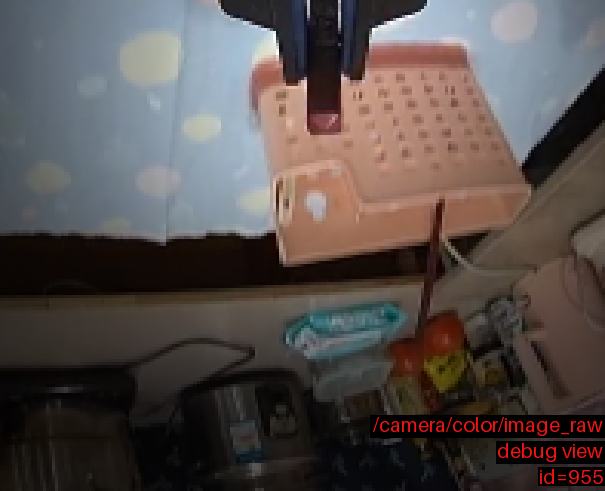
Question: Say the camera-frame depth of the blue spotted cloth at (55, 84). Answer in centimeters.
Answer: approximately 38.7 centimeters

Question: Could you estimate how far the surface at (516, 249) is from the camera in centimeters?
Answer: approximately 78.2 centimeters

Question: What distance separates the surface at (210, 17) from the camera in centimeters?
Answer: approximately 37.1 centimeters

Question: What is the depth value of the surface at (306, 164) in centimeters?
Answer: approximately 38.4 centimeters

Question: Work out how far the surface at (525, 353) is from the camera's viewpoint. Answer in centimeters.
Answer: approximately 84.0 centimeters

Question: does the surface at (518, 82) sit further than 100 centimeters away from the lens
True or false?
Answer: false

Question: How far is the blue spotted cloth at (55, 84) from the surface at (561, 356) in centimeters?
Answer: approximately 81.1 centimeters

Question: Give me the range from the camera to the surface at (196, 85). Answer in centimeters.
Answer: approximately 42.7 centimeters

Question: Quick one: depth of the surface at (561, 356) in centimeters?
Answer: approximately 83.0 centimeters

